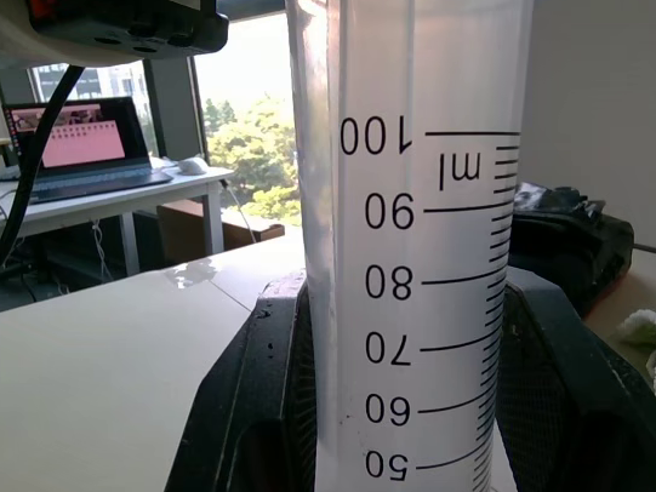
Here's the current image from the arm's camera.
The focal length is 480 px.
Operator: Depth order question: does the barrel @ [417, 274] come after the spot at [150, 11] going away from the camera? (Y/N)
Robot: N
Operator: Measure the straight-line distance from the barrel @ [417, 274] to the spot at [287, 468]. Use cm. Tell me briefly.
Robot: The barrel @ [417, 274] and the spot at [287, 468] are 3.1cm apart.
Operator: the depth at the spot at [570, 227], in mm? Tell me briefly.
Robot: The depth of the spot at [570, 227] is 417mm.
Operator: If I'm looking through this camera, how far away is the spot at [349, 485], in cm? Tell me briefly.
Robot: The z-distance from the camera to the spot at [349, 485] is 7.8cm.
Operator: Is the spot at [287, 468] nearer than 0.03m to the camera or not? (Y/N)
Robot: N
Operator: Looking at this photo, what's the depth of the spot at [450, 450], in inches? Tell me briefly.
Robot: Measured from the camera, the spot at [450, 450] is 3.0in away.
